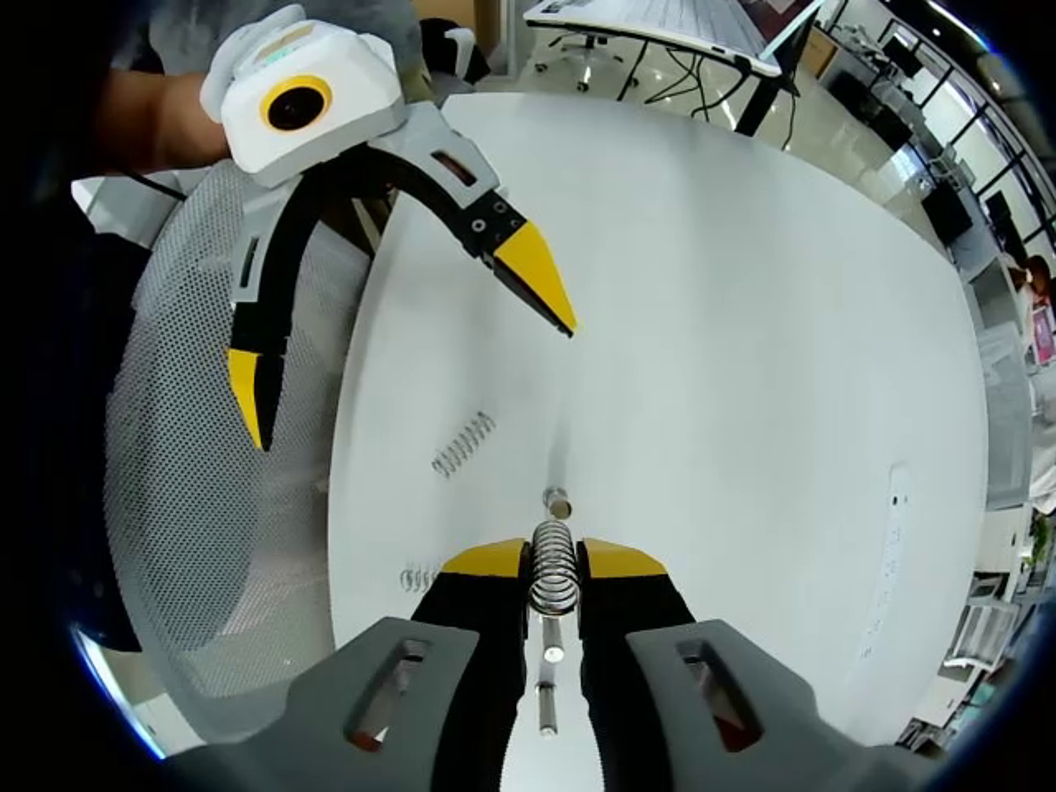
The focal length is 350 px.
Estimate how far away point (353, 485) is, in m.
0.231
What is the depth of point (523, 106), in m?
0.326
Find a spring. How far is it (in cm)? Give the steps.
Location: (464, 446)
Edge pixels: (438, 473), (490, 417)
Span in pixels = sqrt((490 - 438)**2 + (473 - 417)**2) = 76 px
Physical span ~ 5.5 cm
Depth = focal length * physical span / span in pixels = 350 * 5.5 / 76 = 25.3 cm
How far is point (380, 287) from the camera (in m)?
0.266
